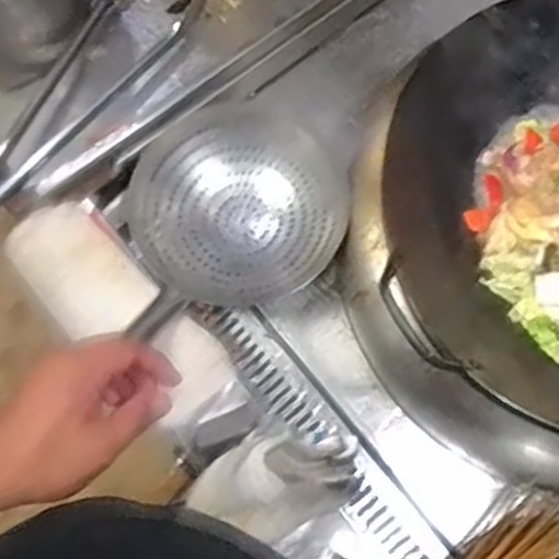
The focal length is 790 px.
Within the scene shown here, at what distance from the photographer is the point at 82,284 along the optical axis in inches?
32.81

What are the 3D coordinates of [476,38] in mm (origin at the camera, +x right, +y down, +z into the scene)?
(193, -235, 750)

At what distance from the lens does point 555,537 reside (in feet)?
2.46

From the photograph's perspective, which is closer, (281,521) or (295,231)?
(281,521)

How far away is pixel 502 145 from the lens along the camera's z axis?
800 mm

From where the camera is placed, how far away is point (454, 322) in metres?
0.82

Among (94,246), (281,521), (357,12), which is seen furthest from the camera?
(357,12)

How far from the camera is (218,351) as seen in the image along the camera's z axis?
0.81 m

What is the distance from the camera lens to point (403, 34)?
1000 mm

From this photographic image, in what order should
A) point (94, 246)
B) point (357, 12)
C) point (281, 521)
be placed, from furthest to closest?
1. point (357, 12)
2. point (94, 246)
3. point (281, 521)

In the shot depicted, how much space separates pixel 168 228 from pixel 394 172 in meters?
0.28

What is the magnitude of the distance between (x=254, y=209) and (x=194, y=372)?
0.21 m

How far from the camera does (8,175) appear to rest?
836 mm

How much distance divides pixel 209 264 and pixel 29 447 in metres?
0.39

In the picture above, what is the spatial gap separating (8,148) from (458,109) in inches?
18.74

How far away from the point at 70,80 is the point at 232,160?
0.678 ft

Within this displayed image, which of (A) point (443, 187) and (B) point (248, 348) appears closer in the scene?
(A) point (443, 187)

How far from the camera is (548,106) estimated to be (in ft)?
2.70

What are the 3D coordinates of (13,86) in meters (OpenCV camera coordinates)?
(-0.305, -0.222, 0.895)

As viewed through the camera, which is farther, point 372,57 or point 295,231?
point 372,57

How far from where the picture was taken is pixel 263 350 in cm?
88.1

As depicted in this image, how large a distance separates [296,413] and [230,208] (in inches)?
9.56

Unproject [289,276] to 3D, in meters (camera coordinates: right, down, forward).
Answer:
(0.011, -0.004, 0.865)
